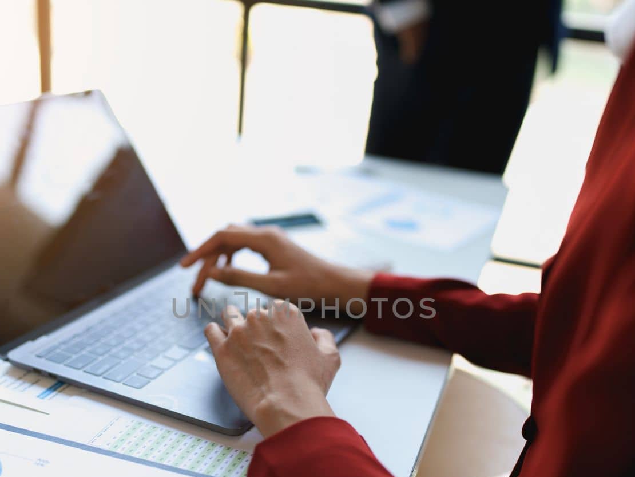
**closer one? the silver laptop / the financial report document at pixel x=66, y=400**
The financial report document

